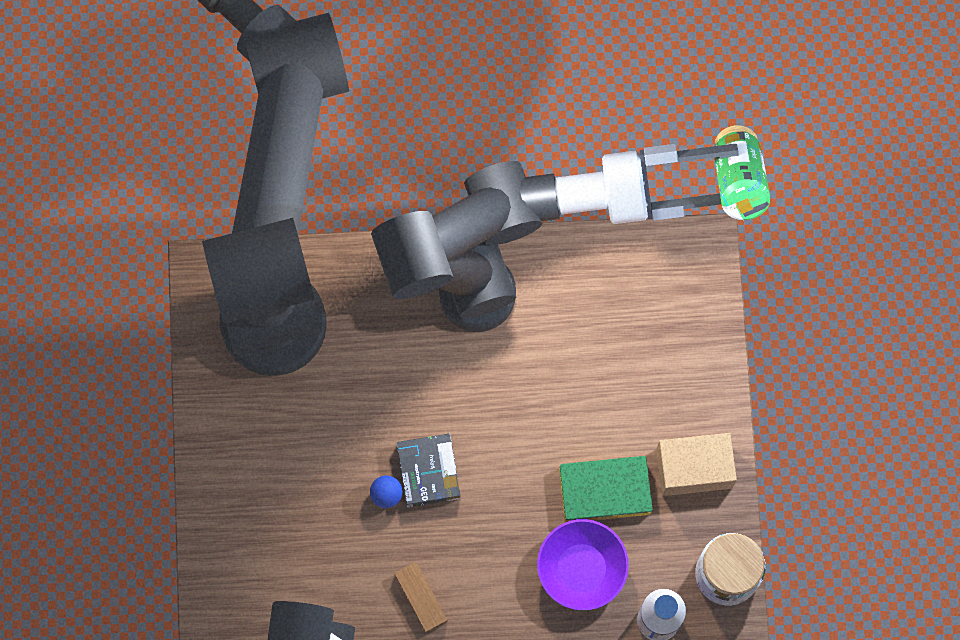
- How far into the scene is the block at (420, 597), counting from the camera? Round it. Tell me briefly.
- Roughly 359 centimetres from the viewpoint.
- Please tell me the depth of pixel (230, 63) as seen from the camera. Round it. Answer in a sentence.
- Its depth is about 445 centimetres.
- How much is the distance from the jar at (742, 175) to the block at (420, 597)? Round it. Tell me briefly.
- Around 69 centimetres.
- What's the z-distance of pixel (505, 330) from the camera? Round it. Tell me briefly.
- 369 centimetres from the camera.
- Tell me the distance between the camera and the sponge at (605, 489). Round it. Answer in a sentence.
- Its depth is about 361 centimetres.
